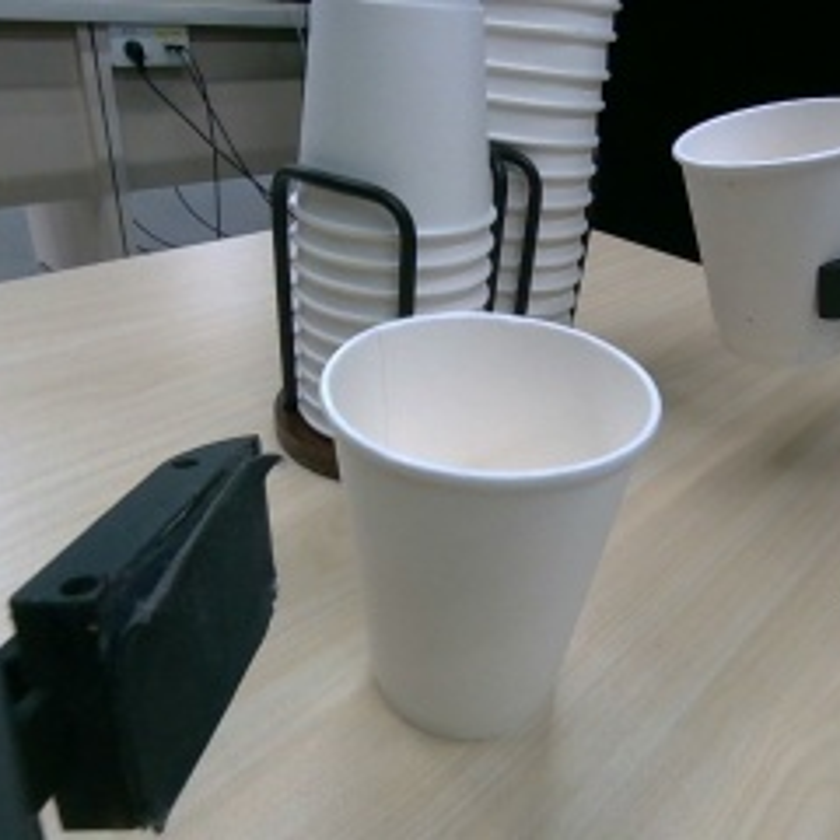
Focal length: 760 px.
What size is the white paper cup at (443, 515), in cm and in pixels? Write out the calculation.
Real span ≈ 11.9 cm
Edge pixels: (376, 681), (524, 318)
Apparent span = √((524 − 376)² + (681 − 318)²) = 392 px
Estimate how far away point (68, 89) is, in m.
1.255
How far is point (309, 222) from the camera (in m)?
0.289
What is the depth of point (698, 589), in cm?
29.2
